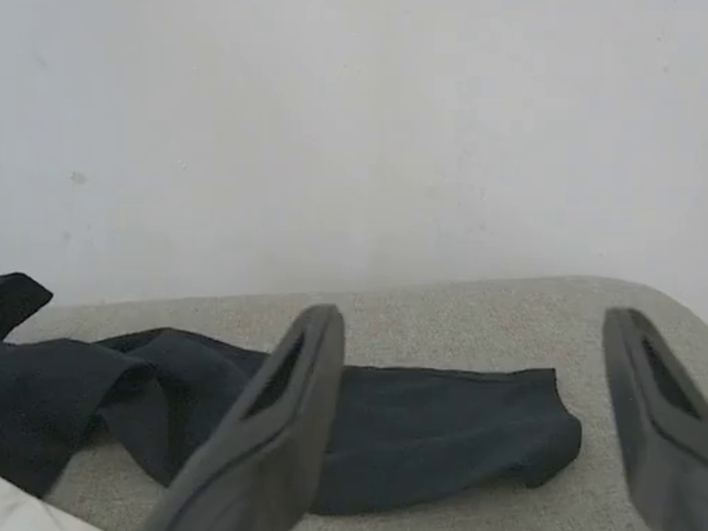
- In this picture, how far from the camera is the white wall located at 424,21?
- About 19 in
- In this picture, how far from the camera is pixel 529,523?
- About 11 in
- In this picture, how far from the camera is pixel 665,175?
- About 22 in
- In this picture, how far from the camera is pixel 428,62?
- About 19 in
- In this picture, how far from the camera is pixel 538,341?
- About 16 in
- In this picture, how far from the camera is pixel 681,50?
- About 20 in
